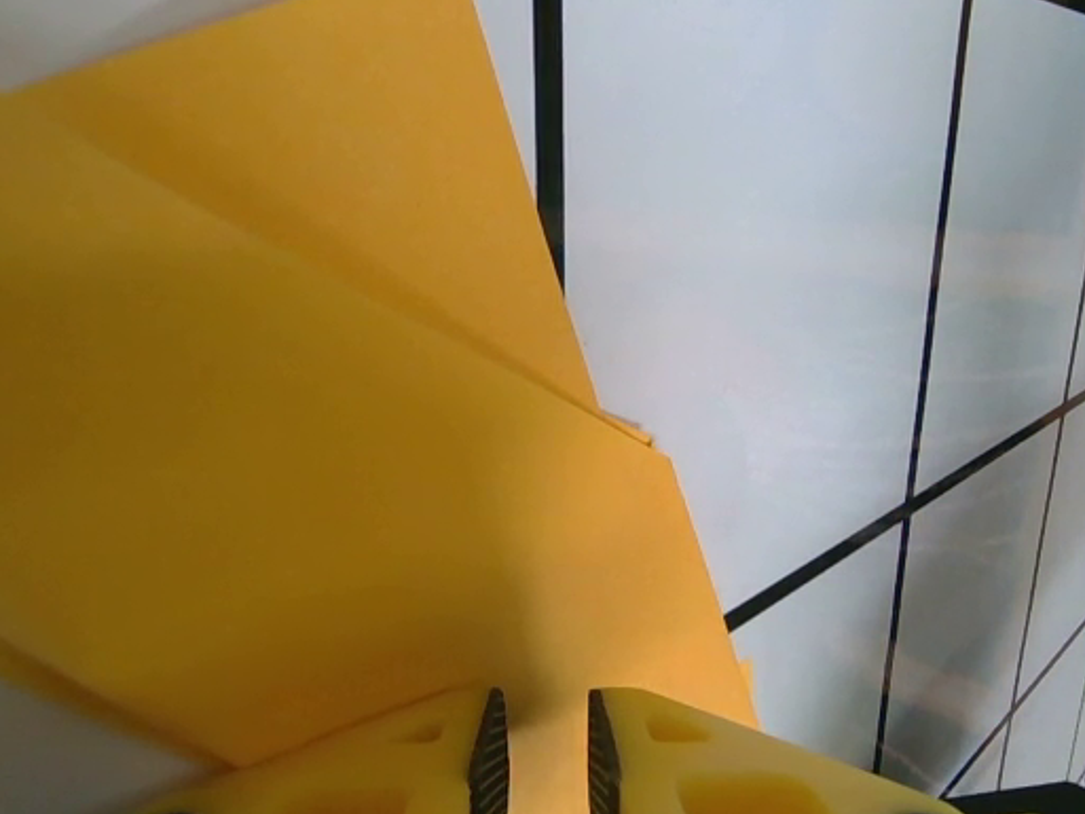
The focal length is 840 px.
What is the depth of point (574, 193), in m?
0.088
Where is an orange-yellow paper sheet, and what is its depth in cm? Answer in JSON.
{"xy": [248, 500], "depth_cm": 6.8}
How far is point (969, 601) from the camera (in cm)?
21.1
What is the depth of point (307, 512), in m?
0.072
